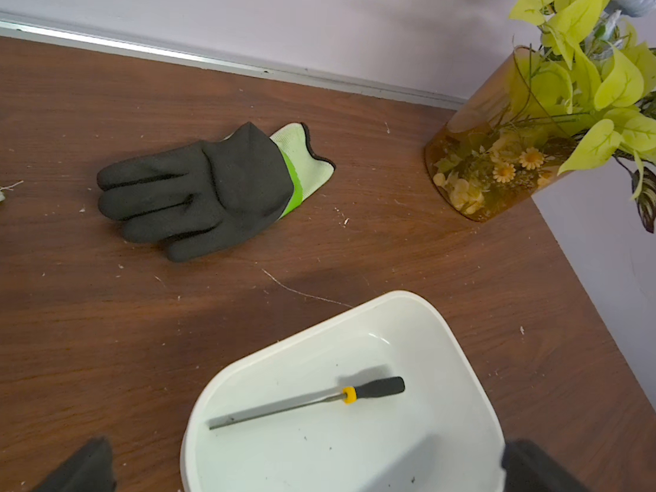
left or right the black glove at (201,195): Left
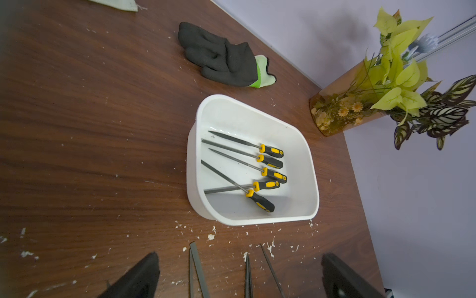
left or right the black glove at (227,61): Left
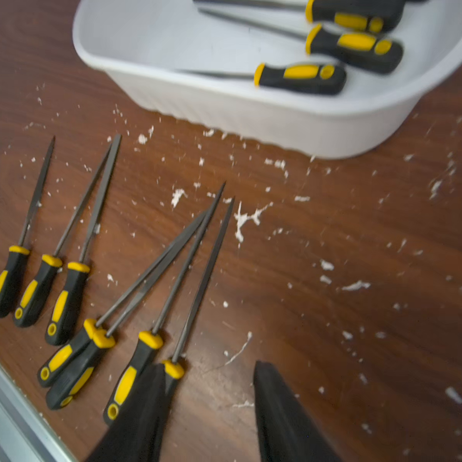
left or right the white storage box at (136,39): Left
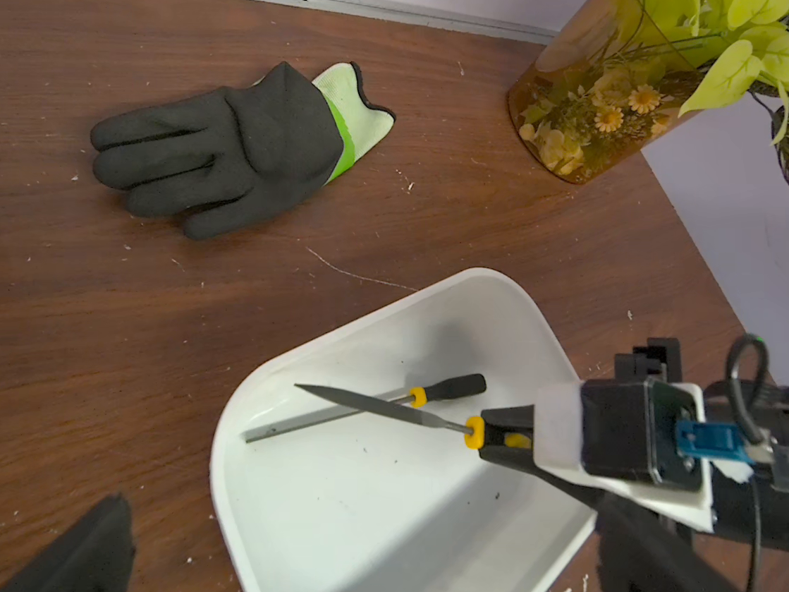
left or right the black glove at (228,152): Left
